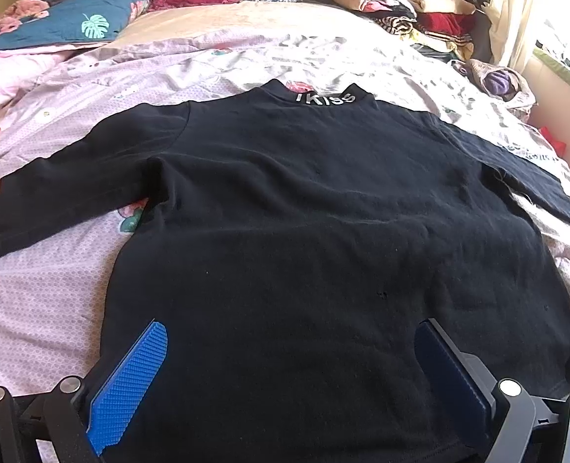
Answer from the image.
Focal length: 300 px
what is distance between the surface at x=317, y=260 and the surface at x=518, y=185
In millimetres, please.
Just about 310 millimetres.
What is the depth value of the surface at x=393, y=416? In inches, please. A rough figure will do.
Looks like 6 inches.
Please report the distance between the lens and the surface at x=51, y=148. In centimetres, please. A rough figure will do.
29 centimetres.
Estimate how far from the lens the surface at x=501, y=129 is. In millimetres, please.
Estimated at 453 millimetres.
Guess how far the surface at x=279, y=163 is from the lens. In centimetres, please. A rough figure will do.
Its depth is about 29 centimetres.
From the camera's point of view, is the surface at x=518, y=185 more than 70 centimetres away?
nope
